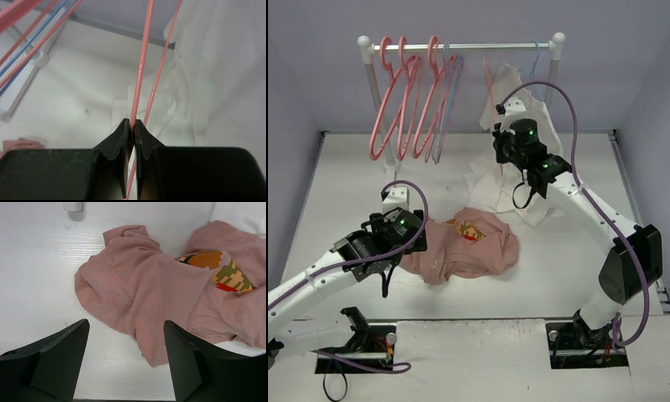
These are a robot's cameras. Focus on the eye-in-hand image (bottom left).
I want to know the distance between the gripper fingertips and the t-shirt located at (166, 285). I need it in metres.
Around 0.098 m
